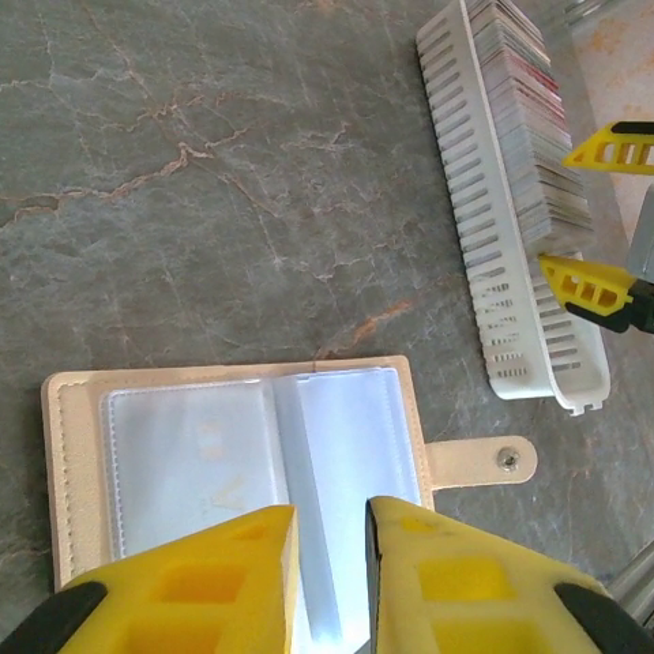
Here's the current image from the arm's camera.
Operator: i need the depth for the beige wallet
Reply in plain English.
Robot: The camera is separated from the beige wallet by 25.0 centimetres.
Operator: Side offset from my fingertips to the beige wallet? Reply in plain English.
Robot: For the fingers to line up with the beige wallet, the hand should shift 7.4 centimetres to the right.
